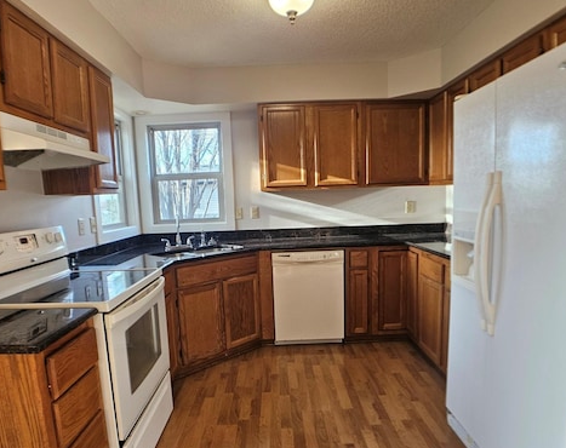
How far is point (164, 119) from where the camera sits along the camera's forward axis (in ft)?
11.1

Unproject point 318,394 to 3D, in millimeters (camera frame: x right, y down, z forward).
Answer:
(228, 1121, 2339)

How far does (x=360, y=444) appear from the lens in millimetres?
1856

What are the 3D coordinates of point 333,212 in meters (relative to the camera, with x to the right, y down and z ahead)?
(0.49, -0.11, 3.57)

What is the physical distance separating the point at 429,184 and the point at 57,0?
289 cm

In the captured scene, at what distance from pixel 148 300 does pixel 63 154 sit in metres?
0.81

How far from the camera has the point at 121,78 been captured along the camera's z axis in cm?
237

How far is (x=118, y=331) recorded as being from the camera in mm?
1502

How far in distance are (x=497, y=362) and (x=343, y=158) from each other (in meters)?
2.08

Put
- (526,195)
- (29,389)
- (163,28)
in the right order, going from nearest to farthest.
(29,389)
(526,195)
(163,28)

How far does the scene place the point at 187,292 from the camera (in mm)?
2606

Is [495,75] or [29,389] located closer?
[29,389]

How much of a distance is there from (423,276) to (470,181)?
1226 mm

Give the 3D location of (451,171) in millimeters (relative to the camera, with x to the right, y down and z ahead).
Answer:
(1331, -411, 2945)

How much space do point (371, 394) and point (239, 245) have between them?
5.36ft

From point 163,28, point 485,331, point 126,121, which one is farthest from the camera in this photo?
point 126,121

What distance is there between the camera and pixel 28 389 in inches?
41.7

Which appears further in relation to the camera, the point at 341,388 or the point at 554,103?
the point at 341,388

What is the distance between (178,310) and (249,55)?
2007mm

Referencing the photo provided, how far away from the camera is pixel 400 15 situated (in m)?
2.33

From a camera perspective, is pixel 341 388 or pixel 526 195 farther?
pixel 341 388

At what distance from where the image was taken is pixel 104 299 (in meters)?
1.48

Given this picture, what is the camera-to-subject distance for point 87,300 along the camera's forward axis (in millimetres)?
1471
